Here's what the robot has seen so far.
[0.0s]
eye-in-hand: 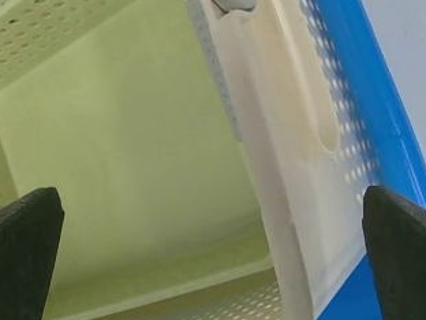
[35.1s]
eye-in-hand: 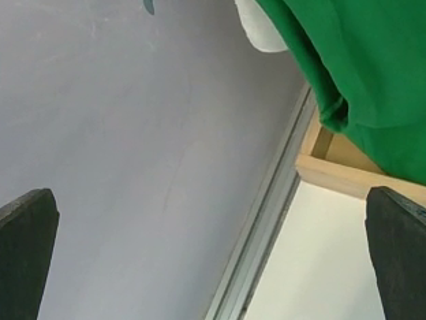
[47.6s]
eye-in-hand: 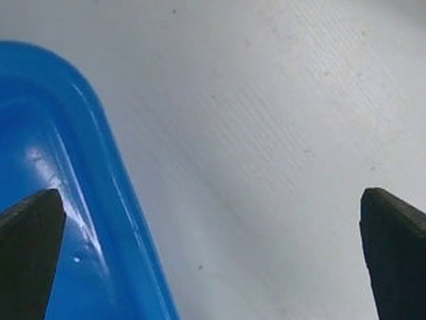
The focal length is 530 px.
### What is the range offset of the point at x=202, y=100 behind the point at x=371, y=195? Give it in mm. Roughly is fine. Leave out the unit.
228

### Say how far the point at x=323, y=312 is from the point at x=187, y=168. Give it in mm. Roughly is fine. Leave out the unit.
165

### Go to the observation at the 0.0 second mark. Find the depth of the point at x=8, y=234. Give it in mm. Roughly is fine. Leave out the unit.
113

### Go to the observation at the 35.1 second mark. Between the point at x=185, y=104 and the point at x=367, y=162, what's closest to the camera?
point at x=185, y=104

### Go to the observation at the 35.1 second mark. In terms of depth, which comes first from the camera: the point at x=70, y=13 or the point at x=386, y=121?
point at x=70, y=13

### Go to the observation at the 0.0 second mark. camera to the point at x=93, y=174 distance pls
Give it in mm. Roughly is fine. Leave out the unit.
459

